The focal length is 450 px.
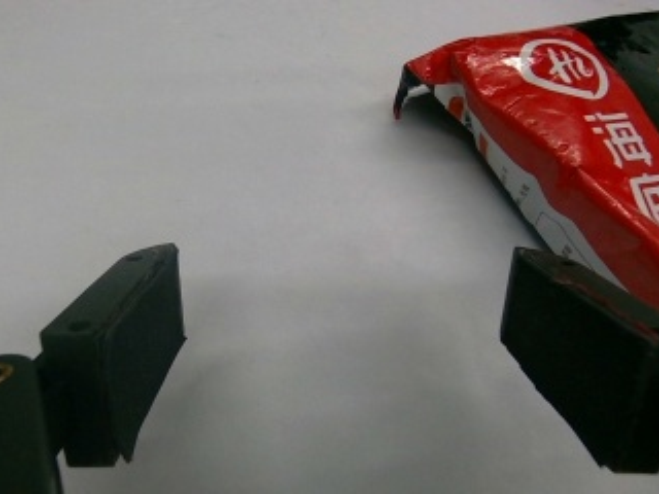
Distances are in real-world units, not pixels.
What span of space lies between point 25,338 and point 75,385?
67mm

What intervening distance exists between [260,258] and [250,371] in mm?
35

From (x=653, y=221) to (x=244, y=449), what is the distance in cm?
11.6

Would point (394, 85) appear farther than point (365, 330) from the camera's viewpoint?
Yes

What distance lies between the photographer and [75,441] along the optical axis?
0.211ft

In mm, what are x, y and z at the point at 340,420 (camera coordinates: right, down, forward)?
(3, 42, 109)

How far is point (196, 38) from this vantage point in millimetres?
199

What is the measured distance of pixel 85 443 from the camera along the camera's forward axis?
0.065 meters

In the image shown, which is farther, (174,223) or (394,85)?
(394,85)

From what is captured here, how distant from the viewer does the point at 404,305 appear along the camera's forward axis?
12.9 centimetres

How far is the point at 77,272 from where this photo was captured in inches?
4.93

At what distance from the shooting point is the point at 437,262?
0.138 meters

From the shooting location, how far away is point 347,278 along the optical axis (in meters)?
0.132

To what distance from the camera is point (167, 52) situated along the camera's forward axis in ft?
0.626

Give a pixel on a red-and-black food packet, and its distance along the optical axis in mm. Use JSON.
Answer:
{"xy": [604, 155], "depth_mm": 122}

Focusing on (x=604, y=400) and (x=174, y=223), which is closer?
(x=604, y=400)

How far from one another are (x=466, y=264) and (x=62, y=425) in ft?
0.370

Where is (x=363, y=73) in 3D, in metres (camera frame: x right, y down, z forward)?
(0.014, -0.074, 0.192)
